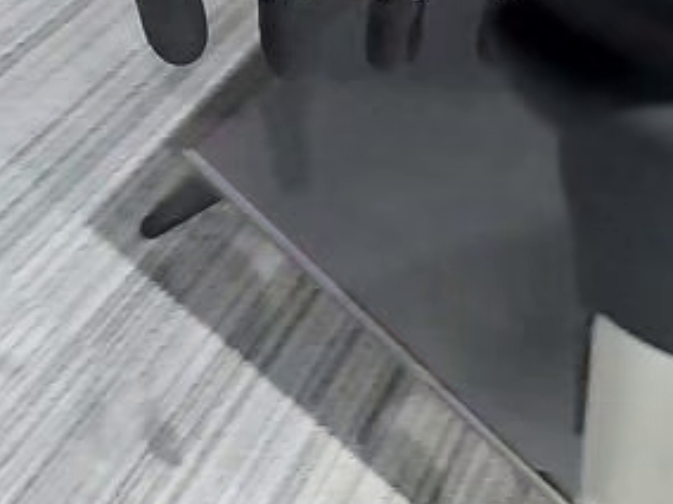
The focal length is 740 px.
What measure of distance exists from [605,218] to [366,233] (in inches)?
15.09

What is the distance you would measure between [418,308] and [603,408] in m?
0.416

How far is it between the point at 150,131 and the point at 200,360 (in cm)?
23.3

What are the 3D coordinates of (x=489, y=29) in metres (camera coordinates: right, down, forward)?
(0.015, -0.021, 0.068)

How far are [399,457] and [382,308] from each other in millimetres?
334

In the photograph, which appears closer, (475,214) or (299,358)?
(475,214)

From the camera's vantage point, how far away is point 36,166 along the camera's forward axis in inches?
26.88

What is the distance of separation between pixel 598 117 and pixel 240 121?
38.4 centimetres

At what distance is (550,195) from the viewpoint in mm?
339

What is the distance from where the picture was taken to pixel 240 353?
737 mm

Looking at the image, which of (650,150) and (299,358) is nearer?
(650,150)

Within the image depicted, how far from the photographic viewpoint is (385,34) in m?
0.174

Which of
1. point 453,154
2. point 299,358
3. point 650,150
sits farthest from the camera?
point 299,358

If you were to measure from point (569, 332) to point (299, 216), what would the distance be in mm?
185

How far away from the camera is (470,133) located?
33.7cm

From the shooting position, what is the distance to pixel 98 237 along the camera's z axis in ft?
2.278

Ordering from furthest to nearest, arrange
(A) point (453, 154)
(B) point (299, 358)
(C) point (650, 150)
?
(B) point (299, 358) > (A) point (453, 154) > (C) point (650, 150)

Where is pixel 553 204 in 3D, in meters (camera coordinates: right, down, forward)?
(0.104, -0.022, 0.345)

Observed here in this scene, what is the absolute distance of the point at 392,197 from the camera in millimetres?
408

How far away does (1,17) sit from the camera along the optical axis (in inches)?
27.46

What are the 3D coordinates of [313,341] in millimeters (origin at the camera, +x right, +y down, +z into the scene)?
(-23, 95, 780)

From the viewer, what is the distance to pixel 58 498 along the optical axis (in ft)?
2.088
